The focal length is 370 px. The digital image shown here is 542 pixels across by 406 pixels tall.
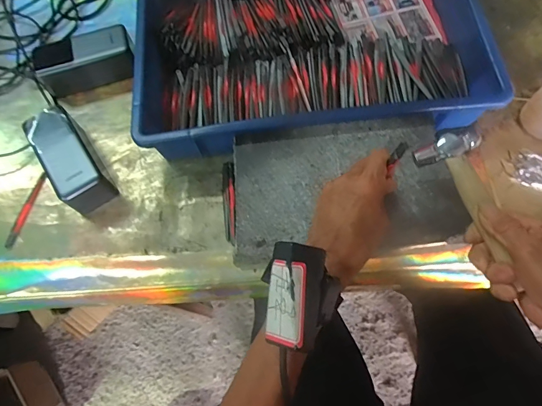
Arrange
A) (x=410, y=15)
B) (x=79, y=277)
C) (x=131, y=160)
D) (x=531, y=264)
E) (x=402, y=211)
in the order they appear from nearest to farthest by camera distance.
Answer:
(x=531, y=264) → (x=402, y=211) → (x=79, y=277) → (x=131, y=160) → (x=410, y=15)

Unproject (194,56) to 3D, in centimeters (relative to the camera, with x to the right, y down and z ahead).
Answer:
(-10.2, -19.3, 48.7)

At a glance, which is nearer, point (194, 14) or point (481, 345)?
point (481, 345)

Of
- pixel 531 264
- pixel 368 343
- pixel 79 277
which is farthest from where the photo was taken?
pixel 368 343

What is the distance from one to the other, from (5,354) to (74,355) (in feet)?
0.502

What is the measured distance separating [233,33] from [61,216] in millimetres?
325

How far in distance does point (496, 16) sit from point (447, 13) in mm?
80

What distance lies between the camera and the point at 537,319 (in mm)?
286

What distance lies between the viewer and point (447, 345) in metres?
0.464

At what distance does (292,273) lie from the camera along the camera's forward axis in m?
0.242

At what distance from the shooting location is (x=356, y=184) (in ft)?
0.952

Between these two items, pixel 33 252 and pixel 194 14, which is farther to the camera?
pixel 194 14

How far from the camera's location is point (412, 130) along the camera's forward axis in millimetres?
414

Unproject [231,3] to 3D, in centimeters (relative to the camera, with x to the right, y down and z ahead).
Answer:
(-5.6, -28.1, 51.8)

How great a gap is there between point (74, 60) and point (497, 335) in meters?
0.632

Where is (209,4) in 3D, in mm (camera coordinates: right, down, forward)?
(-86, -279, 518)

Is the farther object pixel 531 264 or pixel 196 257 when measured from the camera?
pixel 196 257

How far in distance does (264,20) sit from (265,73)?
86 millimetres

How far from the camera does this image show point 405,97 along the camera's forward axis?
0.453 metres

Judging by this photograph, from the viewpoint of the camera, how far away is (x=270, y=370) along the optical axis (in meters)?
0.270

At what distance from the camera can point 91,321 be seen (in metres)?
0.810

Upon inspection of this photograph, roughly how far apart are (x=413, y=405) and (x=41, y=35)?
0.711 meters

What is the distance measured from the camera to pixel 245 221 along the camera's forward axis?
15.24 inches
